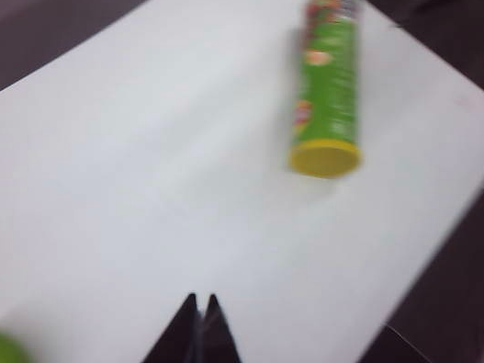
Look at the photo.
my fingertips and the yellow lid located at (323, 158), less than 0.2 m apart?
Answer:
Nope
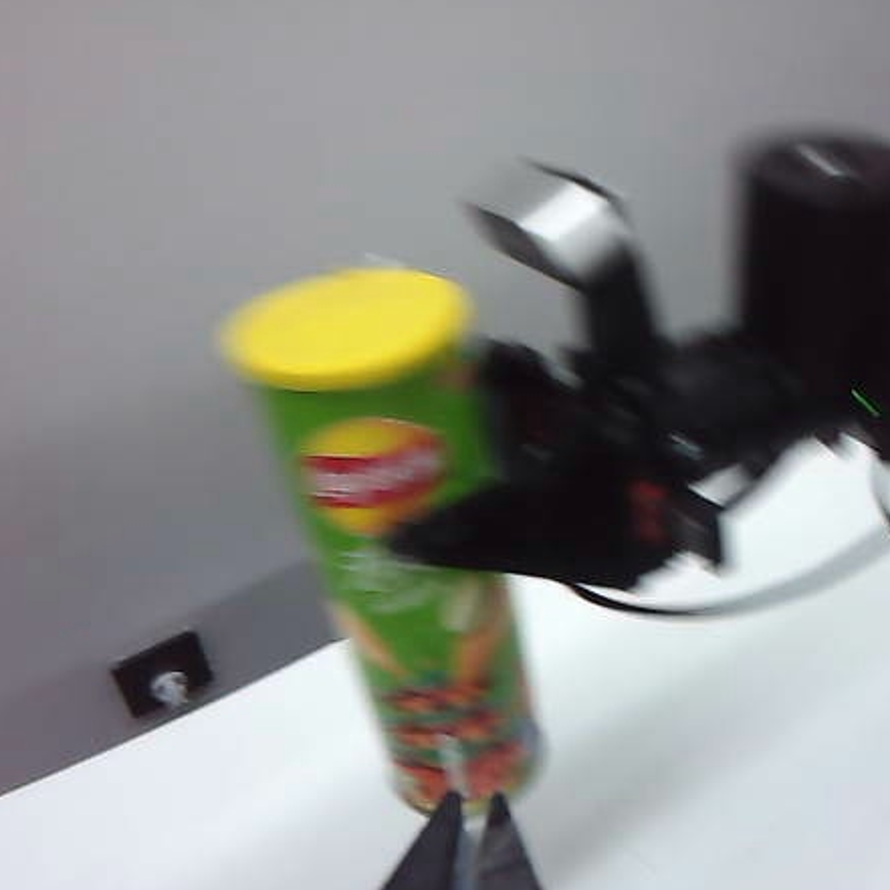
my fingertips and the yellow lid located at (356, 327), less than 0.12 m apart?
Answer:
Nope
